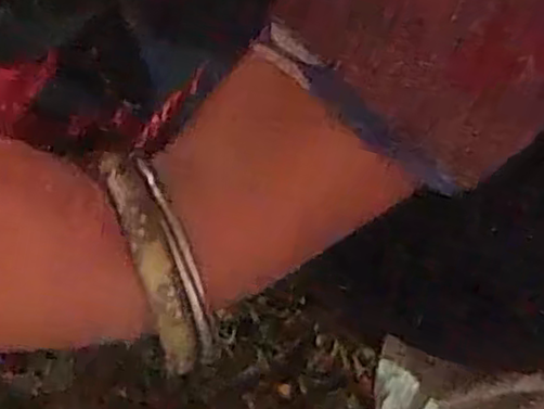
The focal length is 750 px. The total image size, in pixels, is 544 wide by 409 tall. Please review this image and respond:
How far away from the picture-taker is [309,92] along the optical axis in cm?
21.1

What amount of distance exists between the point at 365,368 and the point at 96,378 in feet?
0.40

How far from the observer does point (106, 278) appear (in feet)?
0.62

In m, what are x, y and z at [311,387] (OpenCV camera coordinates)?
(0.018, 0.083, 0.342)

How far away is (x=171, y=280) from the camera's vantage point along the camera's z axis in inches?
7.63

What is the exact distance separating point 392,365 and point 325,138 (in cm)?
16.4

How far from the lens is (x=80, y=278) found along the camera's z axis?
0.19 meters

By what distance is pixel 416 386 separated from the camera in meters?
0.33

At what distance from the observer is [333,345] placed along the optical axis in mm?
350

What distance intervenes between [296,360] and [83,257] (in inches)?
6.91

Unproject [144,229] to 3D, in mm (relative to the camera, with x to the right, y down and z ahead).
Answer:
(-33, 6, 192)

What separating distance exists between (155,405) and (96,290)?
158mm

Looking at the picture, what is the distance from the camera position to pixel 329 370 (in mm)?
345

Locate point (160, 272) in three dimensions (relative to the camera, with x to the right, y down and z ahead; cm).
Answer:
(-2.9, 1.8, 19.3)

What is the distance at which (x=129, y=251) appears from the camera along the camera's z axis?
0.19 metres

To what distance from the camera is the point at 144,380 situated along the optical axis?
335 mm

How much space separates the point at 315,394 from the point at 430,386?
51 mm
